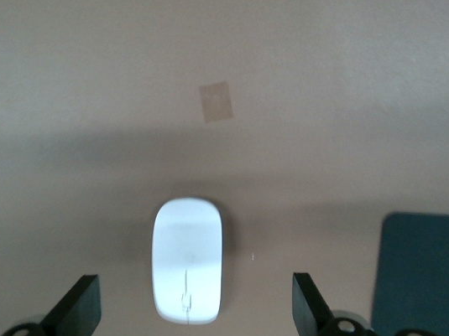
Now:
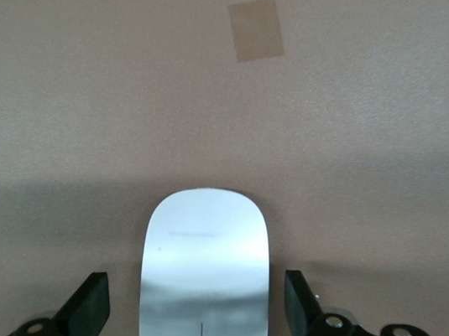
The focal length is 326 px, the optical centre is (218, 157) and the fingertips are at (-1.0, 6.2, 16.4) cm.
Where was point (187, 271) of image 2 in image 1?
[178, 247]
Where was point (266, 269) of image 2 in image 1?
[221, 248]
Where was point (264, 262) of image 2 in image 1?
[221, 244]
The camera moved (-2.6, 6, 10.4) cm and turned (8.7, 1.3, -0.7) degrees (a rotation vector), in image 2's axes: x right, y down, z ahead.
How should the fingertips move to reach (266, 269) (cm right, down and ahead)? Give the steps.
Match in image 1: (221, 248)
Lens distortion: small
Without the rotation = (221, 248) rotated by (-8.7, -1.3, 0.7) degrees = (212, 304)
Shift in x = 212 - 266 = -54 px
Pixels from centre = 212 - 218 = -6 px
Depth = (focal length * move right - pixels from centre * move ahead) / shift = (326 * (-2.6) - (-6) * 10.4) / (-54) = (-847.6 - (-62.4)) / (-54) = -785.2 / (-54) = 14.5 cm
Right of the camera = (x - centre x) * depth / focal length = (266 - 218) * 14.5 / 326 = 2.1 cm
Down from the camera = (y - centre y) * depth / focal length = (269 - 157) * 14.5 / 326 = 5.0 cm
From the fingertips = (right, down, depth) - fingertips = (2.1, 5.0, 14.5) - (-1.0, 6.2, 16.4) = (3.1, -1.2, -1.9) cm
Would the fingertips close on that exact spot? maybe
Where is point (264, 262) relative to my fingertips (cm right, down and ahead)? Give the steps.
Match in image 1: (221, 244)
Lens distortion: small
Without the rotation = (221, 244) rotated by (-8.7, -1.3, 0.7) degrees = (212, 300)
Shift in x = 212 - 264 = -52 px
Pixels from centre = 212 - 218 = -6 px
Depth = (focal length * move right - pixels from centre * move ahead) / shift = (326 * (-2.6) - (-6) * 10.4) / (-52) = (-847.6 - (-62.4)) / (-52) = -785.2 / (-52) = 15.1 cm
Right of the camera = (x - centre x) * depth / focal length = (264 - 218) * 15.1 / 326 = 2.1 cm
Down from the camera = (y - centre y) * depth / focal length = (262 - 157) * 15.1 / 326 = 4.9 cm
From the fingertips = (right, down, depth) - fingertips = (2.1, 4.9, 15.1) - (-1.0, 6.2, 16.4) = (3.1, -1.3, -1.3) cm
Would the fingertips close on that exact spot? maybe
